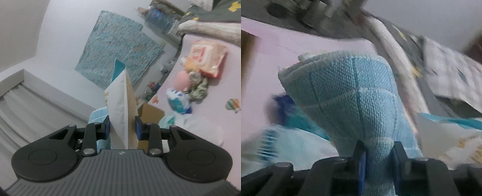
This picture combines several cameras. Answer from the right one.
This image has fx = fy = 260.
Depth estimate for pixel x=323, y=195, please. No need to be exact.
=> Approx. 7 cm.
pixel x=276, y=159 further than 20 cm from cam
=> Yes.
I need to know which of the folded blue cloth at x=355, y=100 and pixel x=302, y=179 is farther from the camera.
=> The folded blue cloth at x=355, y=100.
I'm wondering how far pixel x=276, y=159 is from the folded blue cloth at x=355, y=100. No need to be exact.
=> Approx. 20 cm.
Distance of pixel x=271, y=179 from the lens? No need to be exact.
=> Approx. 8 cm.
